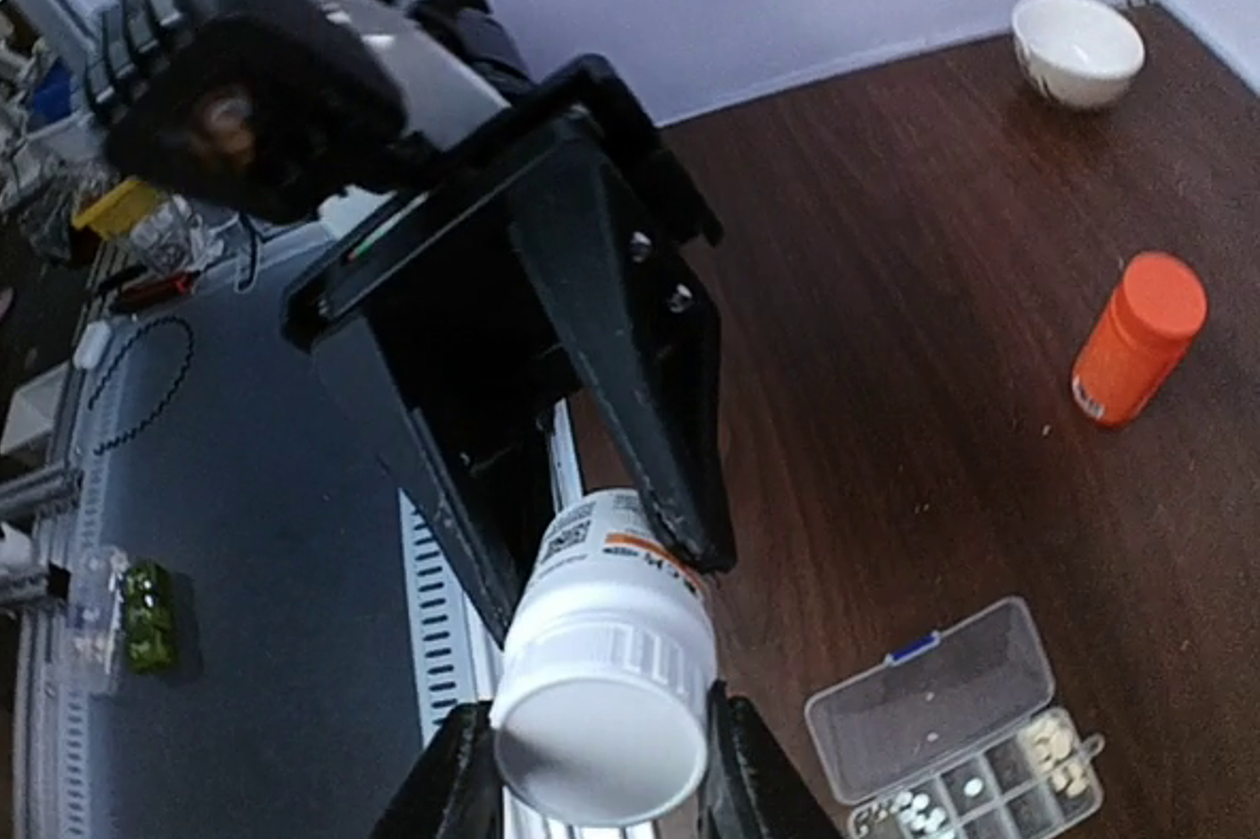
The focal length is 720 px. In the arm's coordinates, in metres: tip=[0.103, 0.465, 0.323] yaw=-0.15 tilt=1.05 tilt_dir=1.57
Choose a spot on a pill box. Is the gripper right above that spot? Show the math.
Pill box: at (954, 761)
Going straight down, the gripper lands at: (601, 732)
Gap right in the image ≈ 0.111 m
Gap up in the image ≈ -0.012 m
Image right, in the arm's axes = (cos(yaw), sin(yaw)) = (cos(-0.15), sin(-0.15)) = (0.989, -0.149)
Image up, in the arm's axes = (-sin(yaw), cos(yaw)) = (0.149, 0.989)
Move = gap right * image right + gap up * image up = 0.111 * (0.989, -0.149) + (-0.012) * (0.149, 0.989) = (0.108, -0.028) m
New position = tip + move = (0.103, 0.465) + (0.108, -0.028) = (0.211, 0.437) m
Distance to move = sqrt(0.108^2 + (-0.028)^2) = 0.112 m
Lined up (within 0.02 m)? 0.112 >= 0.02, so no
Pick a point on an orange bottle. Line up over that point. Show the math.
Orange bottle: at (1154, 318)
Going straight down, the gripper lands at: (601, 732)
Gap right in the image ≈ 0.244 m
Gap up in the image ≈ 0.168 m
Image right, in the arm's axes = (cos(yaw), sin(yaw)) = (cos(-0.15), sin(-0.15)) = (0.989, -0.149)
Image up, in the arm's axes = (-sin(yaw), cos(yaw)) = (0.149, 0.989)
Move = gap right * image right + gap up * image up = 0.244 * (0.989, -0.149) + 0.168 * (0.149, 0.989) = (0.266, 0.130) m
New position = tip + move = (0.103, 0.465) + (0.266, 0.130) = (0.369, 0.595) m
Distance to move = sqrt(0.266^2 + 0.130^2) = 0.296 m
Already lined up (within 0.02 m)? 0.296 >= 0.02, so no
